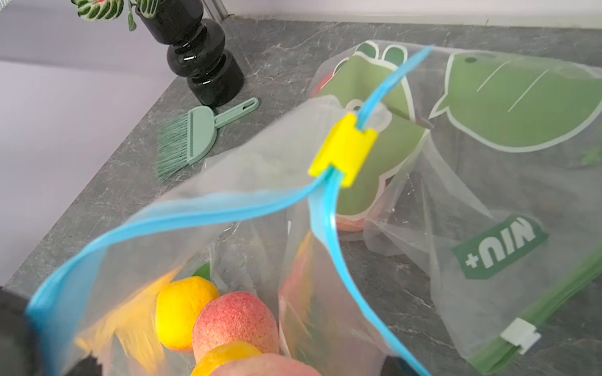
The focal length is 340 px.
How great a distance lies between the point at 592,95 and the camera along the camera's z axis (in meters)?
0.281

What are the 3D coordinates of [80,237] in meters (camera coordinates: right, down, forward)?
(-0.380, 0.079, 0.523)

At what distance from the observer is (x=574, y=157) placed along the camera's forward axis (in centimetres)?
26.7

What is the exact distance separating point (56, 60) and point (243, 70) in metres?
0.337

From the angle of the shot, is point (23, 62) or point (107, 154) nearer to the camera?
point (23, 62)

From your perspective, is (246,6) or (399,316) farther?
(246,6)

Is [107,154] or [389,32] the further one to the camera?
[107,154]

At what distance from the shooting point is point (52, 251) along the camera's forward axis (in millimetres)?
529

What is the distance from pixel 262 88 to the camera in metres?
0.557

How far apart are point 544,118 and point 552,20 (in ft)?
0.757

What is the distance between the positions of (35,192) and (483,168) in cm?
68.8

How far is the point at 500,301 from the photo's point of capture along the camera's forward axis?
0.221 meters

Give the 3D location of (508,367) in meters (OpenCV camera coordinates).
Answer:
(0.145, 0.121, 0.278)

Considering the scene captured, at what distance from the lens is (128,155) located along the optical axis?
600mm

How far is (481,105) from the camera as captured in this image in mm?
293

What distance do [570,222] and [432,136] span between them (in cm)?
10.4

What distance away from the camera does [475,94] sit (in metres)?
0.299
